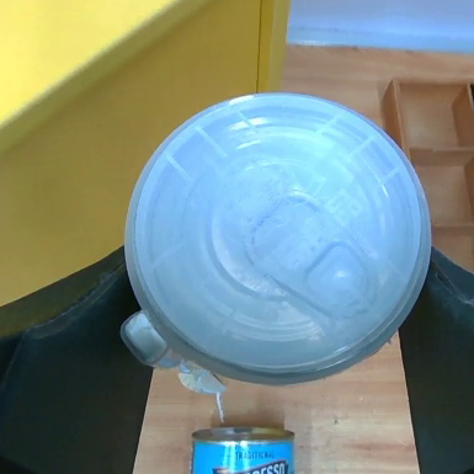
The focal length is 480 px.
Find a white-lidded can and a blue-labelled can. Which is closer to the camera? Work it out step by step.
White-lidded can: pixel (282, 191), depth: about 10.2 cm
Blue-labelled can: pixel (241, 451), depth: about 35.3 cm
Compare the depths: 10.2 < 35.3
Closer: white-lidded can
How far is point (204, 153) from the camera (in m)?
0.104
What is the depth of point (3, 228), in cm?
19.3
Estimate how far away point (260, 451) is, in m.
0.357
